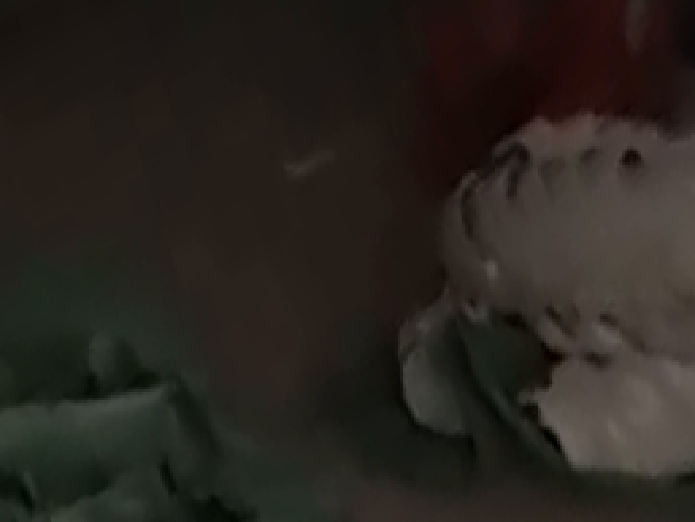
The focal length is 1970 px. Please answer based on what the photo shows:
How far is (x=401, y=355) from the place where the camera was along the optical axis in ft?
5.73

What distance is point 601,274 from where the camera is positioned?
1.76 metres

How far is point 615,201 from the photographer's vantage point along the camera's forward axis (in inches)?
69.69

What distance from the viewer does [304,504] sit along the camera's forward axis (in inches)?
57.81

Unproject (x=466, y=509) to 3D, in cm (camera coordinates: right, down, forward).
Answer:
(9.7, 20.2, 160.2)

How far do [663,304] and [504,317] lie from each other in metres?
0.14

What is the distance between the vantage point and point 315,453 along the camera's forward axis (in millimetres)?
1556

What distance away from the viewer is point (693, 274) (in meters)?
1.76

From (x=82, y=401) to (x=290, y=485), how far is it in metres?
0.32

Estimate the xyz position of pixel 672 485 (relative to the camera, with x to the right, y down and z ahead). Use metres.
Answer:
(0.278, 0.193, 1.706)

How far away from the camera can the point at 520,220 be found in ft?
5.75

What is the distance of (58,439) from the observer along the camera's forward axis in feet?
3.90

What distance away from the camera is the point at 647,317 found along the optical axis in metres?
1.76

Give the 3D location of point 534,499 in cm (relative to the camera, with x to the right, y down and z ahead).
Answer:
(15.6, 20.0, 165.7)
